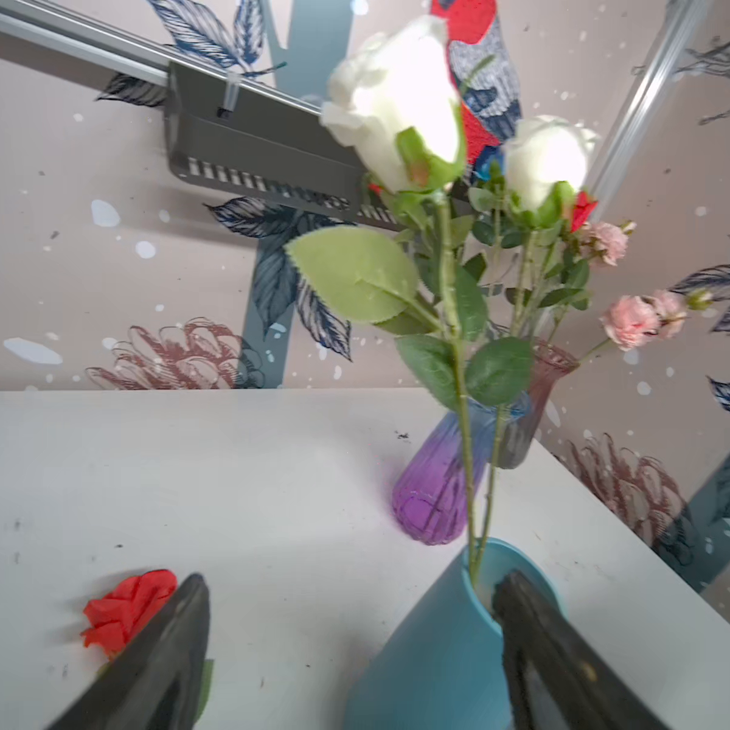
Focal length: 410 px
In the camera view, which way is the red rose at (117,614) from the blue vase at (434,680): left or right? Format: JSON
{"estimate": "left"}
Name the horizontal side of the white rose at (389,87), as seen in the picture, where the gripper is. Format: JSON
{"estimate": "left"}
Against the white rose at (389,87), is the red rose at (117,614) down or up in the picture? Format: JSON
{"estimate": "down"}
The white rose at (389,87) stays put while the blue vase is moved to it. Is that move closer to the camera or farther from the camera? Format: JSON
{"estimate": "closer"}
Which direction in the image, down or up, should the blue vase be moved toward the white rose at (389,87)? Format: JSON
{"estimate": "up"}
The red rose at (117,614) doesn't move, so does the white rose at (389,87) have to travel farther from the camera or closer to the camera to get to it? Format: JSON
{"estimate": "farther"}
